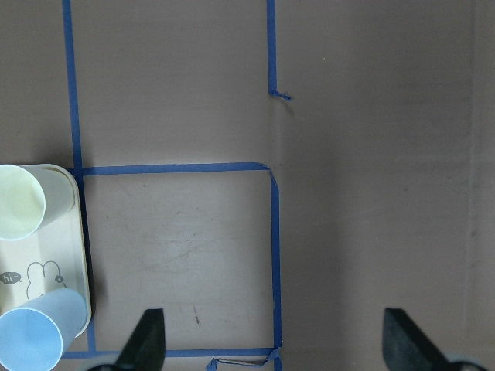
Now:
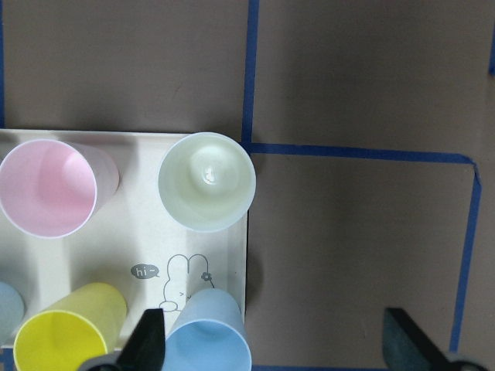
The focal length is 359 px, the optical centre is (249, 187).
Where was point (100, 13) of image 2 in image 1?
out of view
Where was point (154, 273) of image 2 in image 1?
[17, 279]
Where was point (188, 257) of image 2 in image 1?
[42, 264]
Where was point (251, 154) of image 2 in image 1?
[83, 177]
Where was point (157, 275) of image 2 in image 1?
[20, 280]
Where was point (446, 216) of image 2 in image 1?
[252, 214]
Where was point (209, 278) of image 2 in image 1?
[61, 280]
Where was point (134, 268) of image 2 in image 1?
[2, 276]
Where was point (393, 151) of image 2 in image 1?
[198, 164]
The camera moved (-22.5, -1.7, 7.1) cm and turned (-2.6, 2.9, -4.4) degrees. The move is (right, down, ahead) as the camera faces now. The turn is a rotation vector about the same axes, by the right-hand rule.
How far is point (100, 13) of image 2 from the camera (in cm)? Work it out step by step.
Match in image 1: out of view, so can't triangulate
Depth by eye ~ 33.2 cm
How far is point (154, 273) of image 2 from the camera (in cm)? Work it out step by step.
Match in image 1: (17, 279)
Lens distortion: small
Corrected for the turn = (17, 279) rotated by (2.6, -2.9, 4.4) degrees = (-13, 246)
Disparity in x = -13 - 154 = -167 px
Pixels from centre = -13 - 249 = -262 px
Depth = (focal length * move right - pixels from centre * move ahead) / disparity = (359 * (-22.5) - (-262) * 7.1) / (-167) = (-8077.5 - (-1860.2)) / (-167) = -6217.3 / (-167) = 37.2 cm
